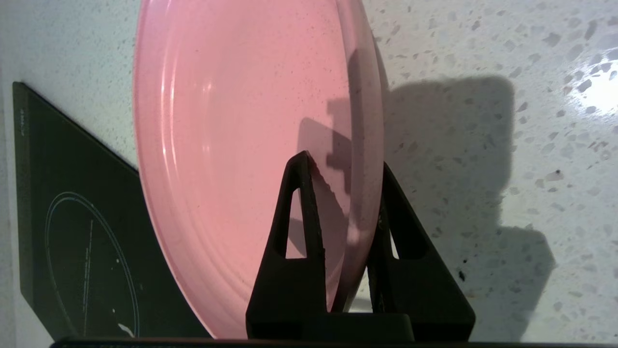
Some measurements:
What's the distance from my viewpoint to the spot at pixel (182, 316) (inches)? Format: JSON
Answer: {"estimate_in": 11.2}
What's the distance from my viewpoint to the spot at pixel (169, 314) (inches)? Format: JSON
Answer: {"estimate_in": 11.7}
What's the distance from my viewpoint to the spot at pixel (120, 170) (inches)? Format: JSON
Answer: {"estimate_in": 12.0}
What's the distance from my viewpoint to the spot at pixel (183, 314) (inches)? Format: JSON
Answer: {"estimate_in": 11.1}
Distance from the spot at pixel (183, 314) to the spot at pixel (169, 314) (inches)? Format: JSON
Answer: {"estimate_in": 1.0}
